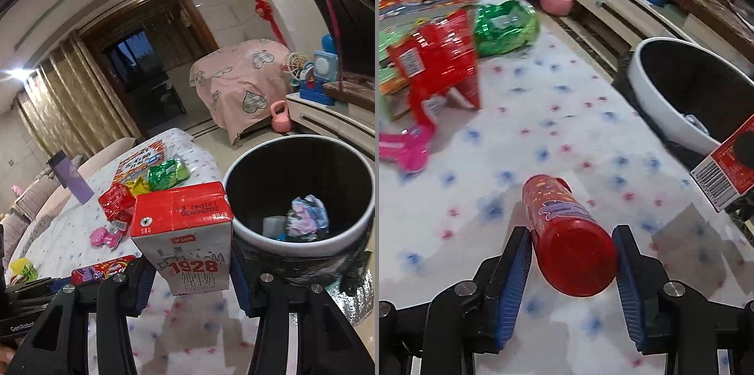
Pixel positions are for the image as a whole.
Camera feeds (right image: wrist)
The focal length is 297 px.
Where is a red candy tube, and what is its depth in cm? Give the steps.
Position in the image: (566, 242)
Endpoints: (534, 246), (597, 223)
Span in pixels = √((597 - 534)² + (246 - 223)²) = 67 px
True span ≈ 2.4 cm
Distance from the camera = focal length · true span / span in pixels = 297 · 2.4 / 67 = 10.6 cm
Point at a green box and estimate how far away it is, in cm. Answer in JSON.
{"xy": [379, 69], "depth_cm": 19.2}
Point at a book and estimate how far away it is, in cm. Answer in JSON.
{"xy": [401, 0], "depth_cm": 26.9}
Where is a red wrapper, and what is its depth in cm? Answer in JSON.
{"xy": [439, 60], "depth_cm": 16.6}
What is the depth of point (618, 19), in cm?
118.4
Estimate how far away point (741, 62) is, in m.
0.834
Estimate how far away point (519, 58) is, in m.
0.284
